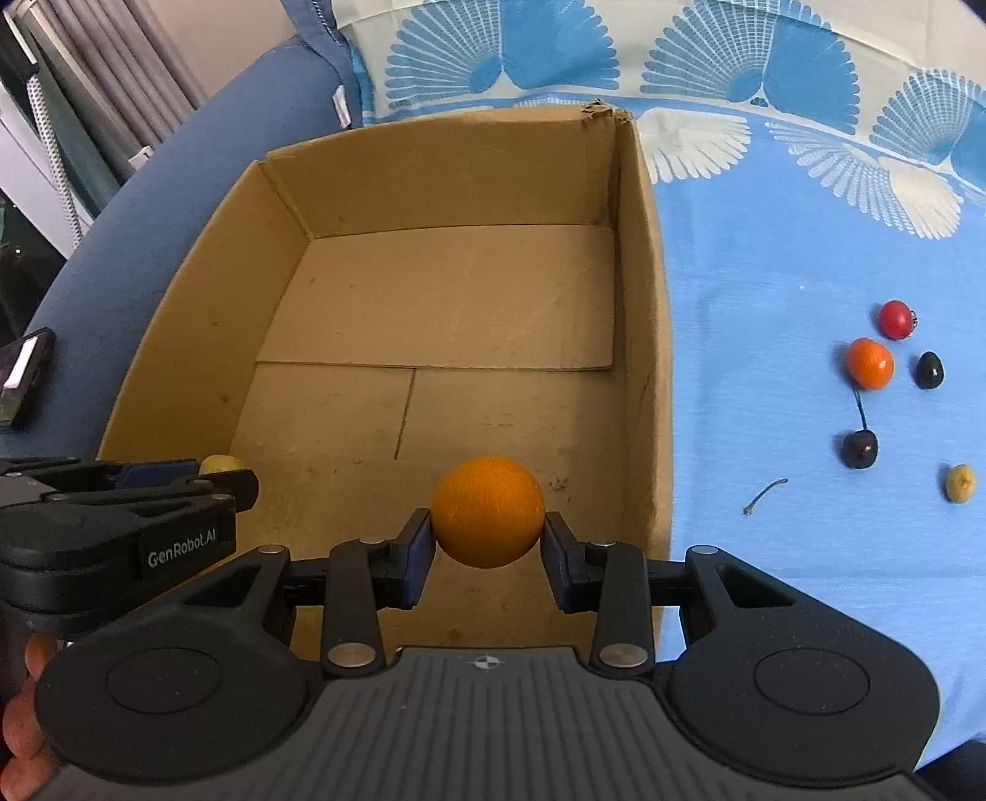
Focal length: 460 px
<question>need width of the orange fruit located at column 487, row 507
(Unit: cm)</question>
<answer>3.3 cm</answer>
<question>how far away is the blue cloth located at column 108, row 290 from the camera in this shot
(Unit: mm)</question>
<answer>250 mm</answer>
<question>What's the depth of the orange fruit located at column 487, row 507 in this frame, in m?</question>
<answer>0.127 m</answer>
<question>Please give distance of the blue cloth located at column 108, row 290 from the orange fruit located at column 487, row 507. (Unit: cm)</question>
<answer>33.4 cm</answer>
